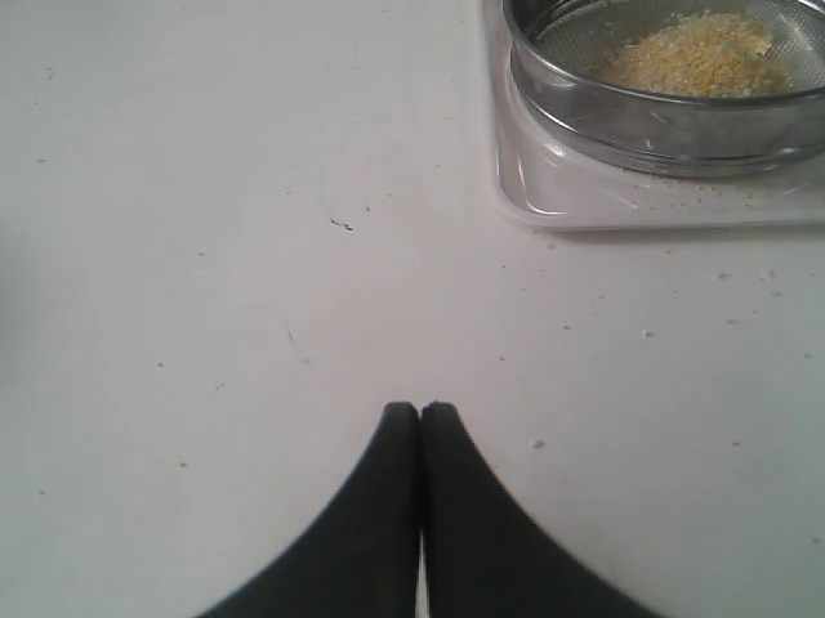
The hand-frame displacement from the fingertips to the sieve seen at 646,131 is 4 inches to the right, 1 inch up and 8 inches forward.
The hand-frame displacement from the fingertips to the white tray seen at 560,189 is 3 inches to the right, 0 inches up and 9 inches forward.
